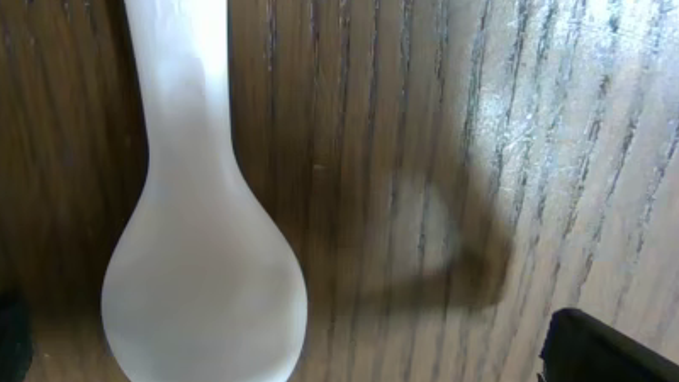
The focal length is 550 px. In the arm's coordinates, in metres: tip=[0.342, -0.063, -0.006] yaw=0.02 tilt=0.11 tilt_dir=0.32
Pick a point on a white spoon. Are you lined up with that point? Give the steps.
White spoon: pixel (202, 287)
Where the gripper would land: (280, 345)
Offset right in the image ≈ -0.013 m
Offset up in the image ≈ 0.012 m
Image right, in the arm's axes = (cos(yaw), sin(yaw)) = (cos(0.02), sin(0.02)) = (1.000, 0.020)
Image up, in the arm's axes = (-sin(yaw), cos(yaw)) = (-0.020, 1.000)
Move = offset right × image right + offset up × image up = -0.013 × (1.000, 0.020) + 0.012 × (-0.020, 1.000) = (-0.013, 0.012) m
Goal = tip + move = (0.342, -0.063) + (-0.013, 0.012) = (0.329, -0.051) m
Distance to move = √((-0.013)² + 0.012²) = 0.018 m
Lined up (within 0.02 m)? 0.018 < 0.02, so yes
